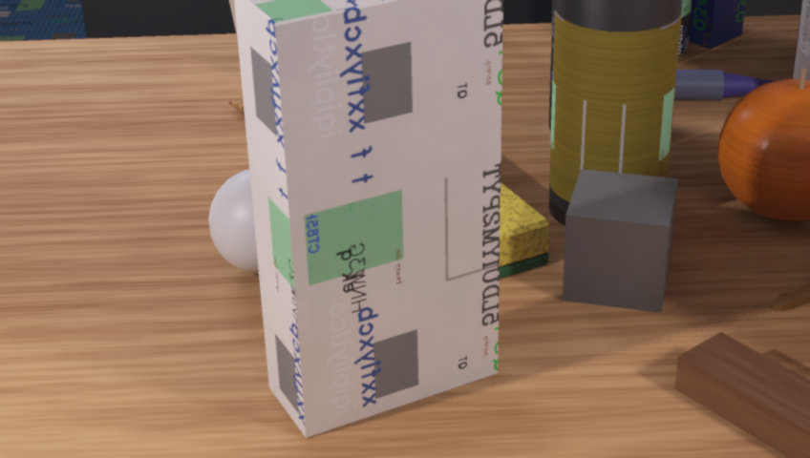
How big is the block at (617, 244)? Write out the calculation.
True span ≈ 6.3 cm
Opposite edges: (611, 306), (624, 173)
Span in the image = √((624 - 611)² + (306 - 173)²) = 134 px
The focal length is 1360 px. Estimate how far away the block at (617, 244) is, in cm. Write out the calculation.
Distance = focal length · true span / span in the image = 1360 · 6.3 / 134 = 63.9 cm
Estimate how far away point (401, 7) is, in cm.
47.7
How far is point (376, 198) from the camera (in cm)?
50.9
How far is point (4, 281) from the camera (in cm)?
65.5
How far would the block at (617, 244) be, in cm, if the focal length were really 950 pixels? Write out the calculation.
Distance = focal length · true span / span in the image = 950 · 6.3 / 134 = 44.7 cm
